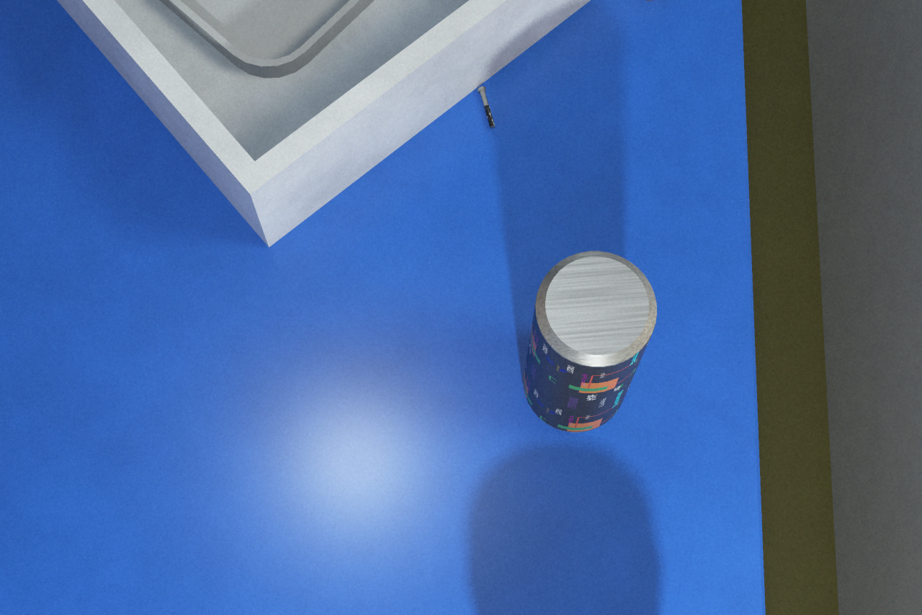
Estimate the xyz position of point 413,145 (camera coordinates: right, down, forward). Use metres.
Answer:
(-0.026, -0.088, 0.810)

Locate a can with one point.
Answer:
[587, 339]

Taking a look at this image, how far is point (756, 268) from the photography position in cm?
163.3

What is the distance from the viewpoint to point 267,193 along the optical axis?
734mm

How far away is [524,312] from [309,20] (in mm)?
206

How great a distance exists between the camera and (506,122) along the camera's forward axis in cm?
81.4

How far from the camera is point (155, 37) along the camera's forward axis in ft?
2.71

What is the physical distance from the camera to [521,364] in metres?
0.77

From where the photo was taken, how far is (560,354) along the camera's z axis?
63.9 cm

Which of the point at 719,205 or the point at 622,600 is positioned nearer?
the point at 622,600

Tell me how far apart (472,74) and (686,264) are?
15.4cm

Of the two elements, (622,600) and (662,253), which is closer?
(622,600)

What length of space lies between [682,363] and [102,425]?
0.990 feet

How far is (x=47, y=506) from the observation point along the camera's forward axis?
74.8 cm

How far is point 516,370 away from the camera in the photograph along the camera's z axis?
30.35 inches

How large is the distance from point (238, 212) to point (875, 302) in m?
0.80

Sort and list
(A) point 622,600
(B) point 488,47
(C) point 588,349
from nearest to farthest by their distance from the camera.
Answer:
(C) point 588,349 → (A) point 622,600 → (B) point 488,47

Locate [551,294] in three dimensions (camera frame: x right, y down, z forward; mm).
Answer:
(39, -6, 642)
